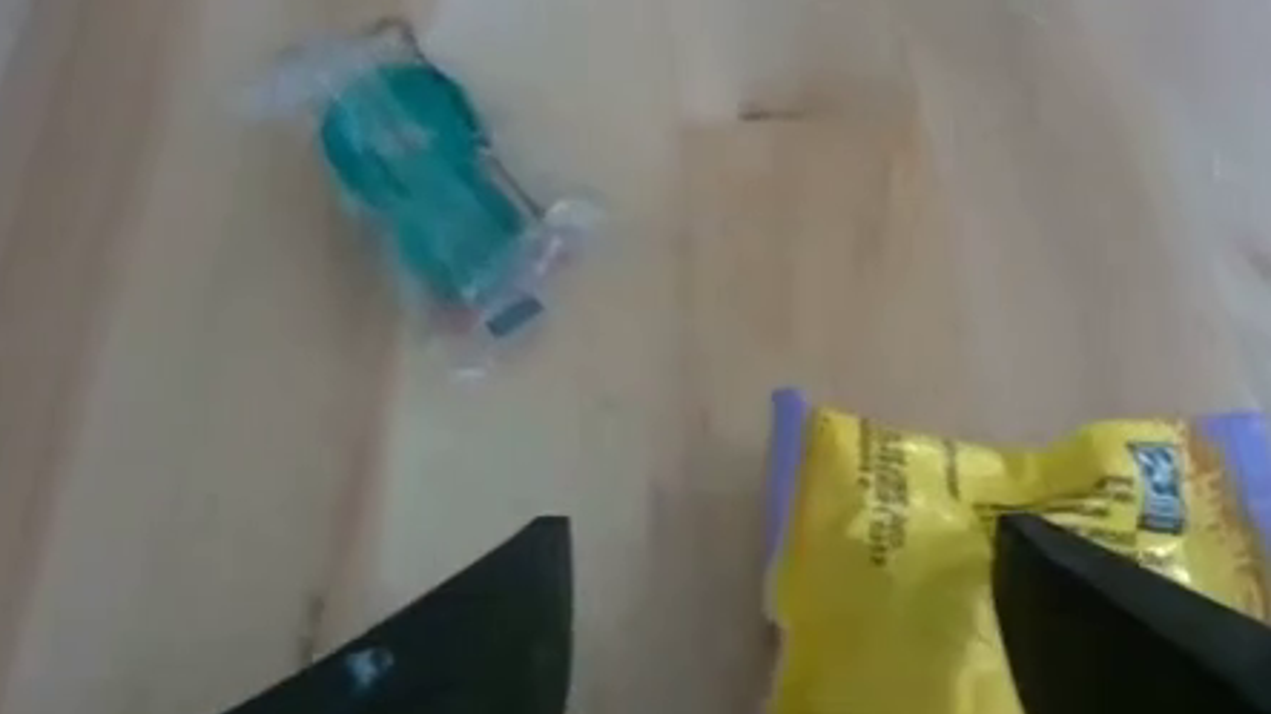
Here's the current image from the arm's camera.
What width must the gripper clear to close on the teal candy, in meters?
0.021
